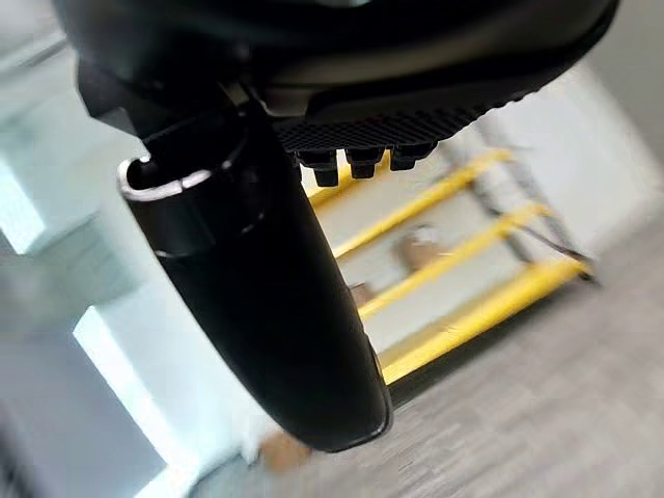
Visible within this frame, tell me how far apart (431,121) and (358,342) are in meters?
0.052

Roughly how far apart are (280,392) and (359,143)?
0.207 ft

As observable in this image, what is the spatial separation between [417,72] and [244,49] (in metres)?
0.026

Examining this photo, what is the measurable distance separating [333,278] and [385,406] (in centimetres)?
5.2

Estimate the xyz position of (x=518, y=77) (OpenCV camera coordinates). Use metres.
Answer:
(0.031, -0.030, 0.051)

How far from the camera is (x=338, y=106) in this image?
0.055 m

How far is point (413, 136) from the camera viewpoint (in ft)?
0.237

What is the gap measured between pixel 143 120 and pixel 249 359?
48 millimetres

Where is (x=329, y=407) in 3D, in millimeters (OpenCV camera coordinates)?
(0, 38, 80)

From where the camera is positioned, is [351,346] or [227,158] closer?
[227,158]

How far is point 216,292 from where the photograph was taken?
57 millimetres

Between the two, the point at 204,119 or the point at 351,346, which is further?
the point at 351,346

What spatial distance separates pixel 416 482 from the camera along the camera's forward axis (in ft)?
3.443

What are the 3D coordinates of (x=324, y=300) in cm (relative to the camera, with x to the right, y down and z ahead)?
(-0.1, 0.8, 6.4)

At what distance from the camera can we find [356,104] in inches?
2.14

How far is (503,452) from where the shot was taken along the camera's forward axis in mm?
990

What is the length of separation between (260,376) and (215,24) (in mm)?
65

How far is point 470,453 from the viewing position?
1.042 meters

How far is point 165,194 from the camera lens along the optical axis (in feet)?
0.161

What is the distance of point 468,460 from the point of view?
1026mm
